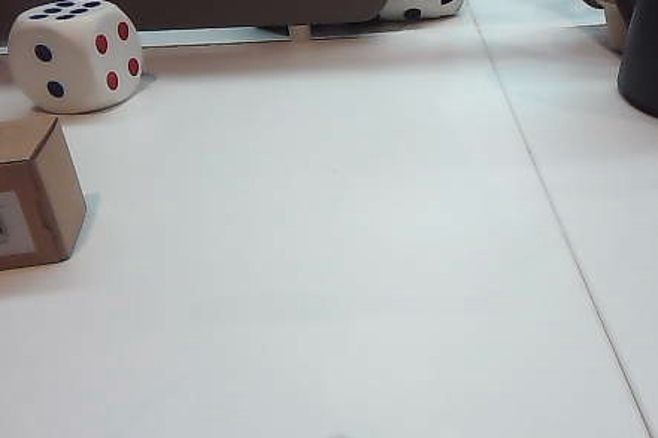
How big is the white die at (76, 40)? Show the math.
Real size ≈ 9.9 cm
Endpoints: (76, 0), (76, 112)
Apparent size = 112 − 0 = 112 px
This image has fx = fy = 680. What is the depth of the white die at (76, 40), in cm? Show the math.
Distance from the camera = focal length × real size ÷ apparent size = 680 × 9.9 ÷ 112 = 60.1 cm
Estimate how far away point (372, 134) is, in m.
0.535
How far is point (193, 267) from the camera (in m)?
0.389
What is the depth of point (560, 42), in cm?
71.3
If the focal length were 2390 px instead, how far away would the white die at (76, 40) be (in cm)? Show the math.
Distance from the camera = focal length × real size ÷ apparent size = 2390 × 9.9 ÷ 112 = 211.3 cm
